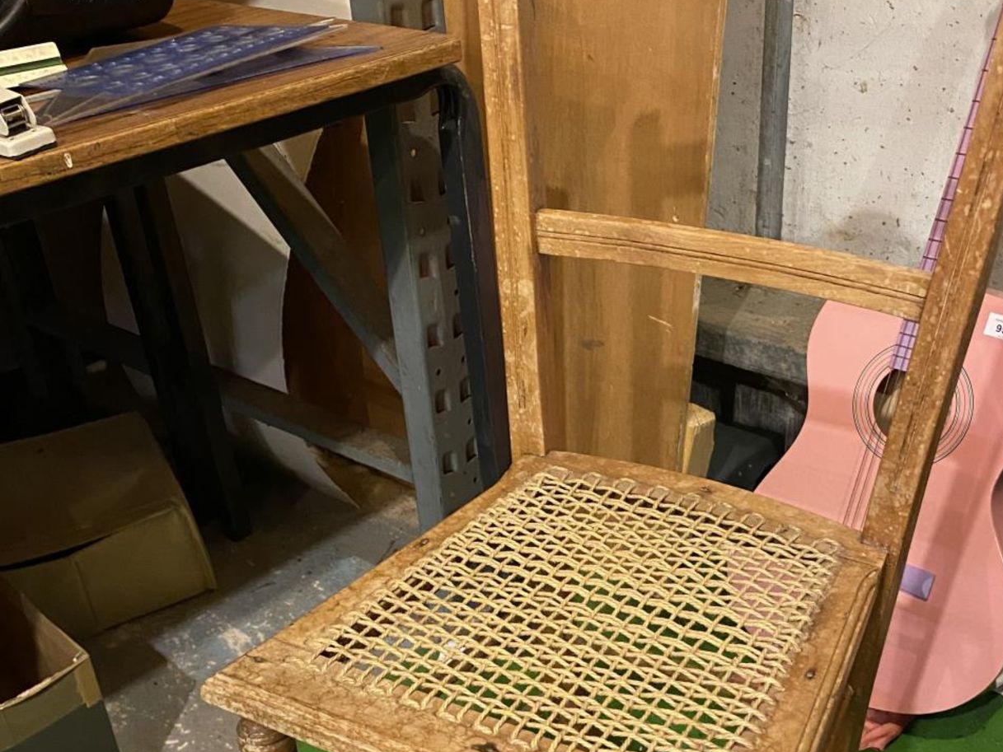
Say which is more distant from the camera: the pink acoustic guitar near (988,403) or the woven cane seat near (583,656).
the pink acoustic guitar
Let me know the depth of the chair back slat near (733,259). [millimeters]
~972 millimetres
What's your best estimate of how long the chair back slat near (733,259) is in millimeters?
~275 millimetres
